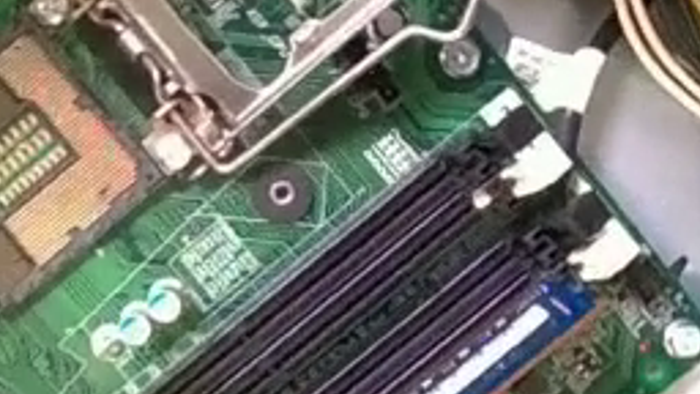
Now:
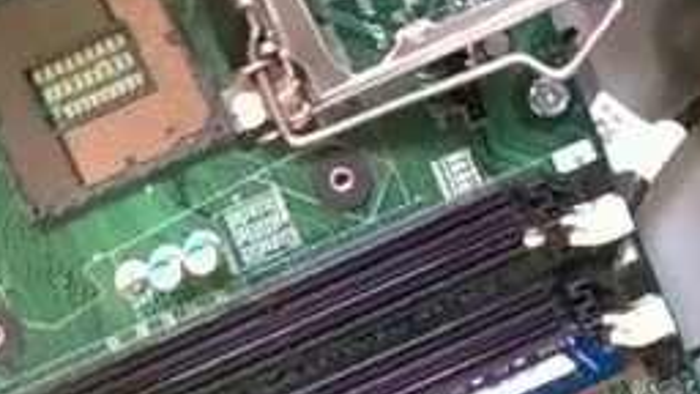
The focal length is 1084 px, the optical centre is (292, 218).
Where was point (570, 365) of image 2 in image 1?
[543, 314]
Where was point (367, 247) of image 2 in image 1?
[325, 251]
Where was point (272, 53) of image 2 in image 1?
[177, 91]
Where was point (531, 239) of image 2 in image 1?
[480, 200]
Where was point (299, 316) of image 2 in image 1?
[276, 335]
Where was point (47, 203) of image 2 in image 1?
[7, 293]
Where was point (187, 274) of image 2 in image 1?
[157, 325]
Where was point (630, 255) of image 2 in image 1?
[583, 188]
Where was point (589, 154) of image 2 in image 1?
[514, 102]
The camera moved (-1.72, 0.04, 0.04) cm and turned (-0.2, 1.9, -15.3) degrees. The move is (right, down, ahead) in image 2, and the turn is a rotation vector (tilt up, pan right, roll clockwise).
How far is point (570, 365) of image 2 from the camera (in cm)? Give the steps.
Same point in image 1: (543, 314)
Lens distortion: small
Corrected for the turn = (543, 314) rotated by (0.2, -1.9, 15.3) degrees = (472, 367)
Shift in x = 472 - 570 = -98 px
Pixels from centre = 472 - 292 = 180 px
Depth = (focal length · move right - pixels from centre · move ahead) / shift = (1084 · (-1.72) - 180 · 0.04) / (-98) = (-1864.48 - 7.2) / (-98) = -1871.68 / (-98) = 19.1 cm
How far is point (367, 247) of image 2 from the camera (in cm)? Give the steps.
Same point in image 1: (325, 251)
Lens distortion: small
Corrected for the turn = (325, 251) rotated by (0.2, -1.9, 15.3) degrees = (280, 250)
Shift in x = 280 - 367 = -87 px
Pixels from centre = 280 - 292 = -12 px
Depth = (focal length · move right - pixels from centre · move ahead) / shift = (1084 · (-1.72) - (-12) · 0.04) / (-87) = (-1864.48 - (-0.48)) / (-87) = -1864 / (-87) = 21.4 cm
